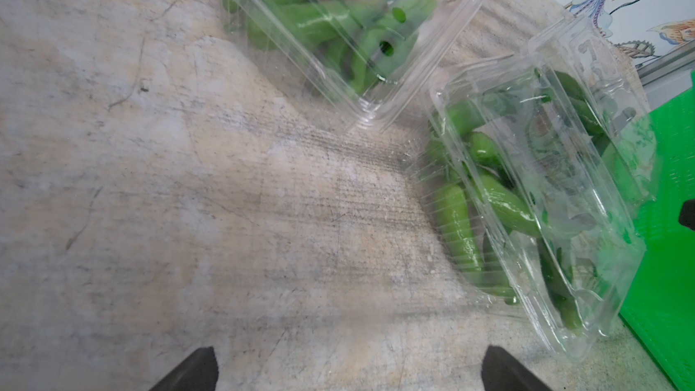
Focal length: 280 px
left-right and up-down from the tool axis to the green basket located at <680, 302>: 0.277 meters right and 0.084 meters down
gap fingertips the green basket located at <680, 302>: 0.311 meters
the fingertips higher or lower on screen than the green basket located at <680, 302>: lower
